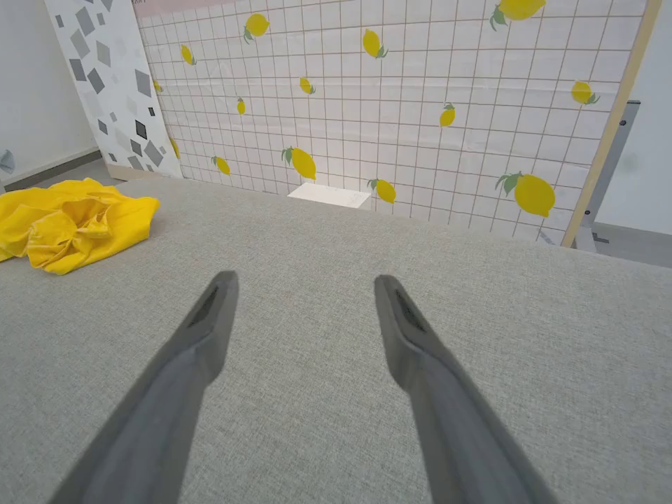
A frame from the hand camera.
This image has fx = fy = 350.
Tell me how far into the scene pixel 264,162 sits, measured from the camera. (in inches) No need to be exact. 43in
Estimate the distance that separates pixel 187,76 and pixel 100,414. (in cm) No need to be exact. 111cm
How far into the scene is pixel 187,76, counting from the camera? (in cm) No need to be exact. 103cm
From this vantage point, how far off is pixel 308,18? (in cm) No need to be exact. 79cm
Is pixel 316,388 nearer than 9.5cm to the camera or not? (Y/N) N
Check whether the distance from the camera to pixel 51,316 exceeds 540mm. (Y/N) N
